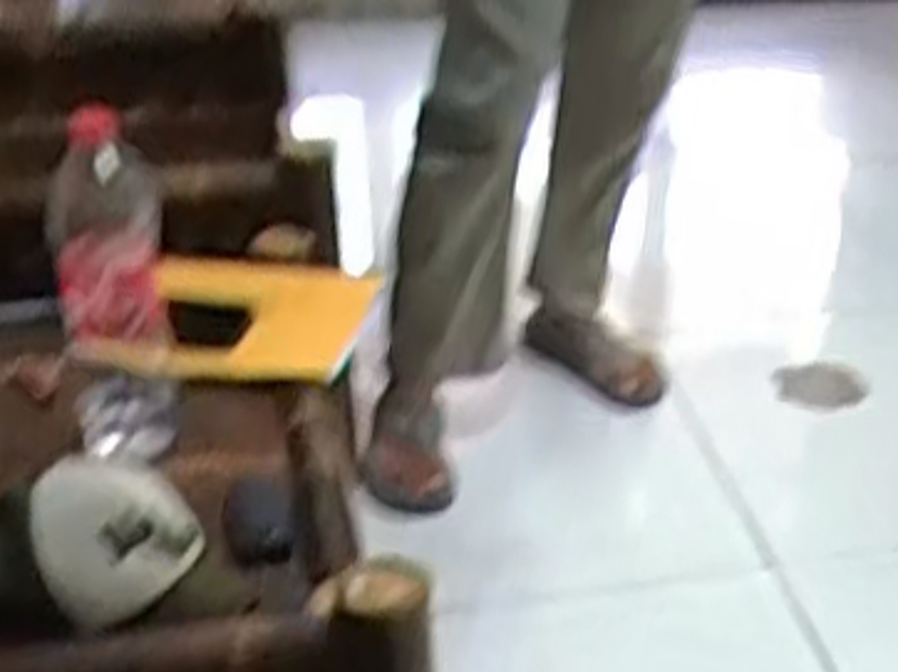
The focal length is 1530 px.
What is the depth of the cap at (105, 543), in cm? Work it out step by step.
Edges: (29, 543), (206, 543)
Real size ≈ 14.0 cm
Size in pixels = 206 - 29 = 177 px
Distance = focal length × real size / size in pixels = 1530 × 14.0 / 177 = 121.0 cm
